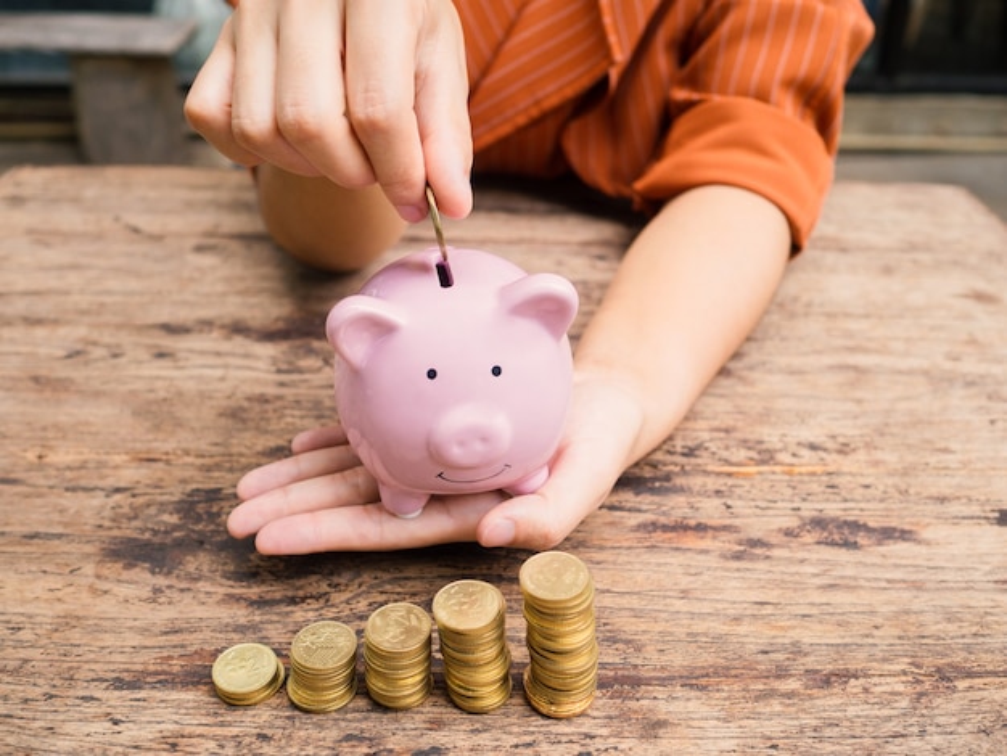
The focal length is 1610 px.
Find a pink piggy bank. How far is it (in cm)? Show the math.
Position in the image: (454, 375)
Edges: (402, 513), (496, 256)
Span in the image = sqrt((496 - 402)^2 + (513 - 256)^2) = 274 px
Real span: about 10.5 cm
Distance = focal length * real span / span in the image = 1610 * 10.5 / 274 = 61.7 cm
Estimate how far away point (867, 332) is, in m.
0.836
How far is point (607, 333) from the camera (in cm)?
75.9
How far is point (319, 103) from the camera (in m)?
0.604
